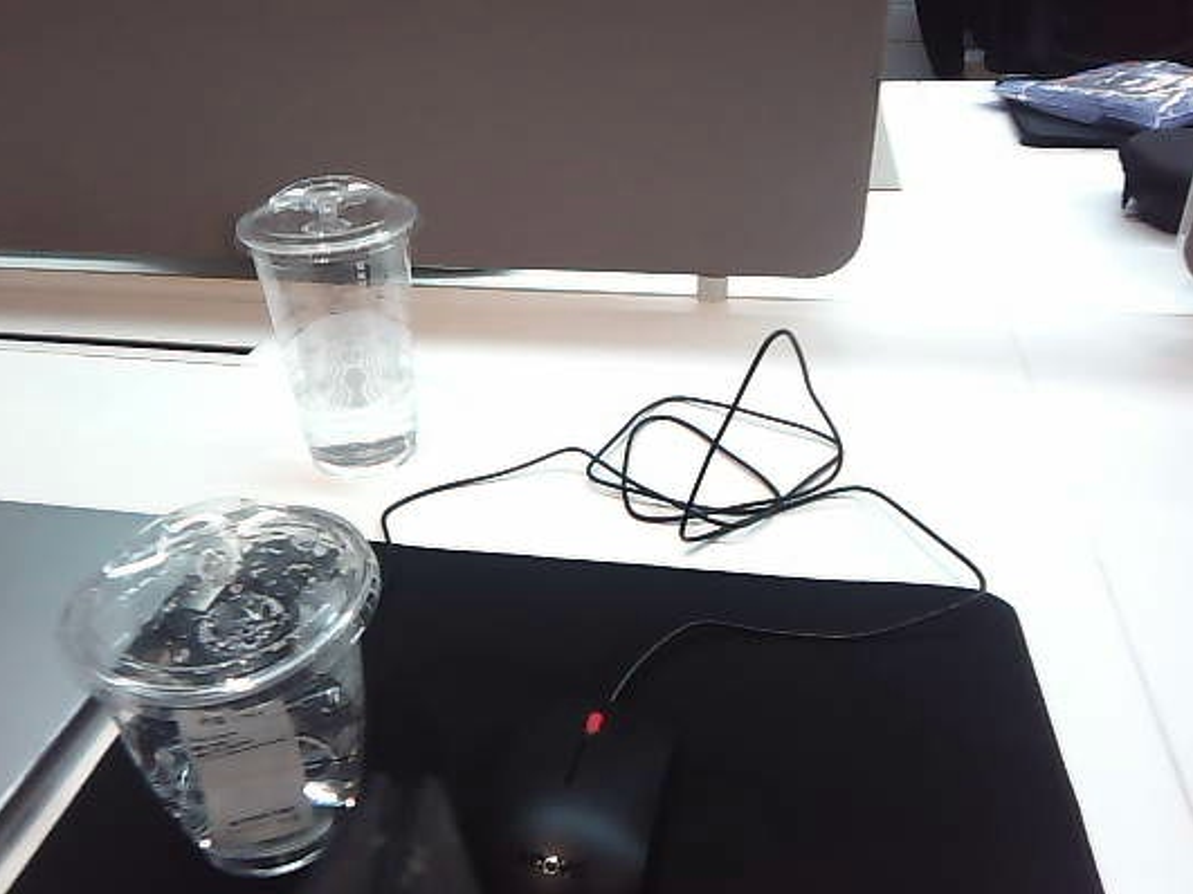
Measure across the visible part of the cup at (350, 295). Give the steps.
Physical span ≈ 16.5 cm
Opposite edges: (311, 177), (405, 458)
Apparent span = sqrt((405 - 311)^2 + (458 - 177)^2) = 296 px
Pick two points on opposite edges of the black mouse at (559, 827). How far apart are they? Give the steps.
Physical span ≈ 5.1 cm
Opposite edges: (496, 814), (650, 848)
Apparent span = sqrt((650 - 496)^2 + (848 - 814)^2) = 158 px
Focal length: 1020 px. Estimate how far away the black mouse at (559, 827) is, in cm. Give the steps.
Distance = focal length * physical span / apparent span = 1020 * 5.1 / 158 = 32.9 cm
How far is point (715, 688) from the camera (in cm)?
41.5
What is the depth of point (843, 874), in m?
0.338
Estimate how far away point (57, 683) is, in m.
0.421
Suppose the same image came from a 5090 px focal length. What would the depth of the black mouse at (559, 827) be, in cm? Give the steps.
Distance = focal length * physical span / apparent span = 5090 * 5.1 / 158 = 164.3 cm
